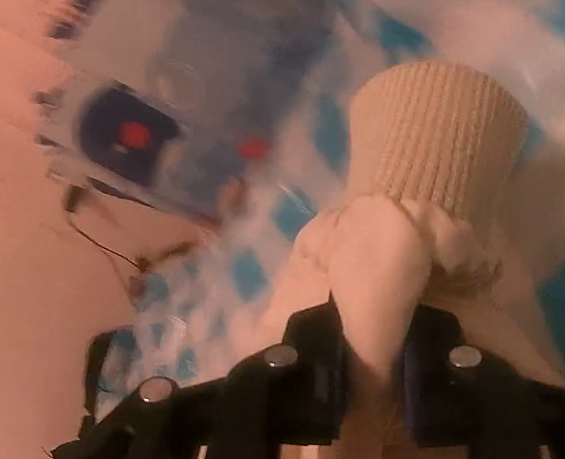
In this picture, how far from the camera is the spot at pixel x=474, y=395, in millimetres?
64
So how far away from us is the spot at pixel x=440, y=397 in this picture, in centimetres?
6.8
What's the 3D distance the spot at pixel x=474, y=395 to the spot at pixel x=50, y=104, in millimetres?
902
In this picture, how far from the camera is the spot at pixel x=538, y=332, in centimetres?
14.5
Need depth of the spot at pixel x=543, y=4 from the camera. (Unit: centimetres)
14.6
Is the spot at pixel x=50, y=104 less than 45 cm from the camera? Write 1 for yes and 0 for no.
0
